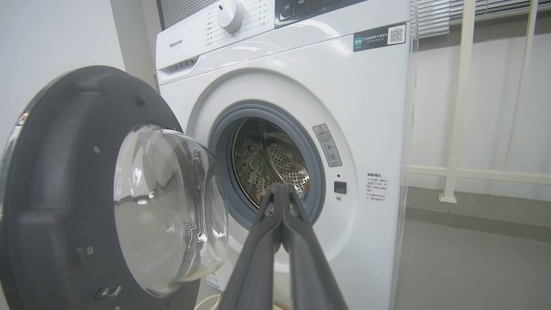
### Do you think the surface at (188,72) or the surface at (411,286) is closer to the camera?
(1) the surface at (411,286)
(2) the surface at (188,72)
2

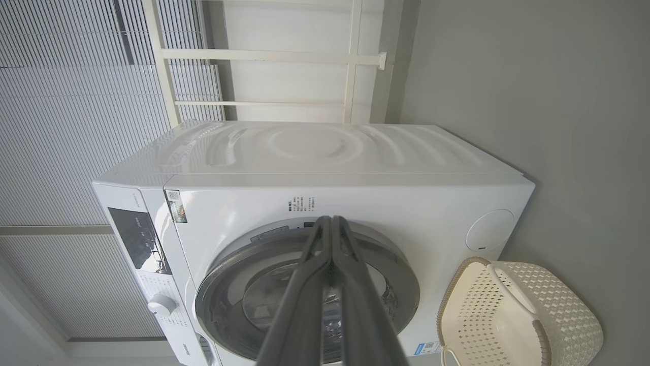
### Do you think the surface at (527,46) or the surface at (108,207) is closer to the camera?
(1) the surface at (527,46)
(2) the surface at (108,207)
2

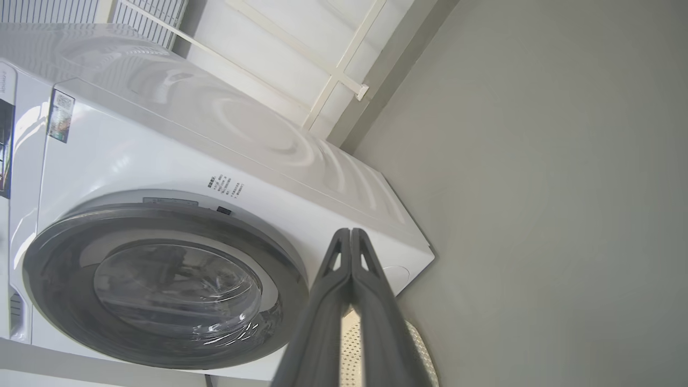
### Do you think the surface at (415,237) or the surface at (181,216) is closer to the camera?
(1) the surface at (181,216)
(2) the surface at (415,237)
1

